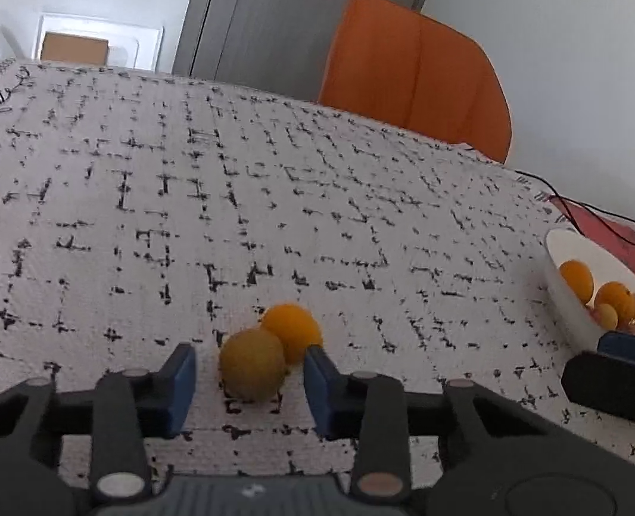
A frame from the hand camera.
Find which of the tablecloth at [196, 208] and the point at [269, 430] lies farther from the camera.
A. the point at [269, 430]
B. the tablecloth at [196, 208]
B

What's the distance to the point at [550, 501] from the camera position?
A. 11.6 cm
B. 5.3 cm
B

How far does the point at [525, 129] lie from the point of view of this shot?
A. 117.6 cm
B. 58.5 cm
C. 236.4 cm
A

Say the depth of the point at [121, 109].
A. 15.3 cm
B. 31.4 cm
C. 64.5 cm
B

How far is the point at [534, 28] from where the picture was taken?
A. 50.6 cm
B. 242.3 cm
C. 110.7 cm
C

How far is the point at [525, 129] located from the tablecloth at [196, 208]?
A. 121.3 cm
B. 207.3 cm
A

